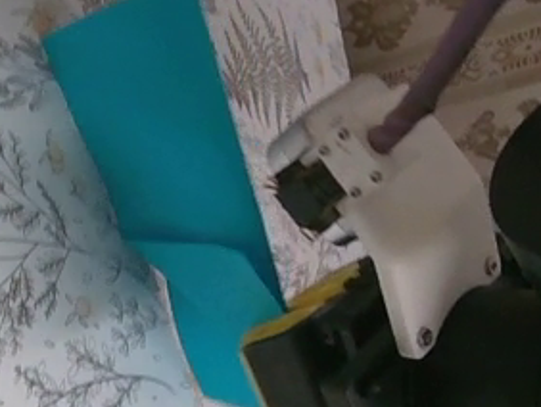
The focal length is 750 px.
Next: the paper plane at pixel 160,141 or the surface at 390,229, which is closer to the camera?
the surface at 390,229
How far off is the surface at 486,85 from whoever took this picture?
742 mm
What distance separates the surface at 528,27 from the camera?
725 mm
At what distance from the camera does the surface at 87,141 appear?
339 mm
